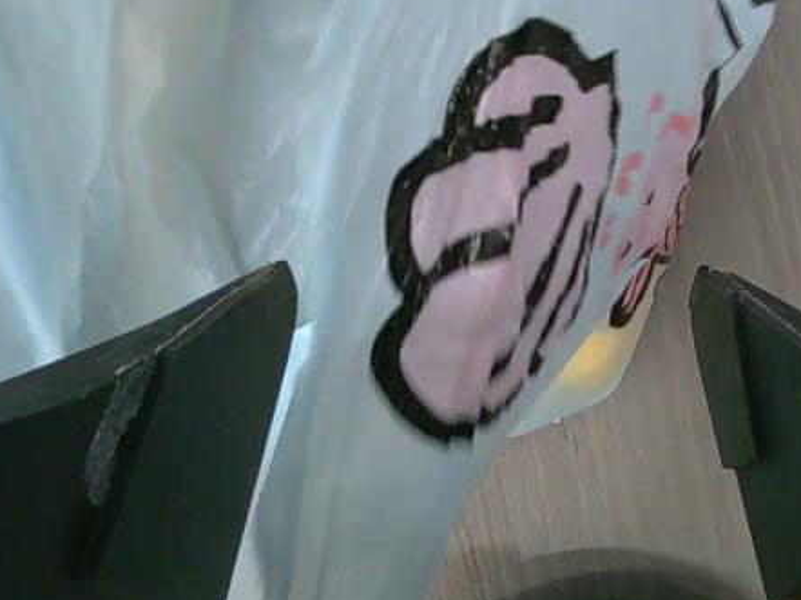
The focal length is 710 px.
* **the bag at pixel (198, 96) offset from fingertips along pointing direction:** 14 centimetres
* **lateral correction for the bag at pixel (198, 96):** left
